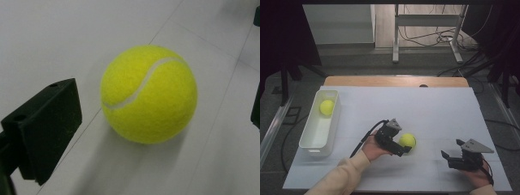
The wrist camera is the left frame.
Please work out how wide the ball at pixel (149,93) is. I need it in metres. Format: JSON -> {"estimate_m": 0.060}
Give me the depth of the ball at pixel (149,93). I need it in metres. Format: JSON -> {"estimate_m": 0.100}
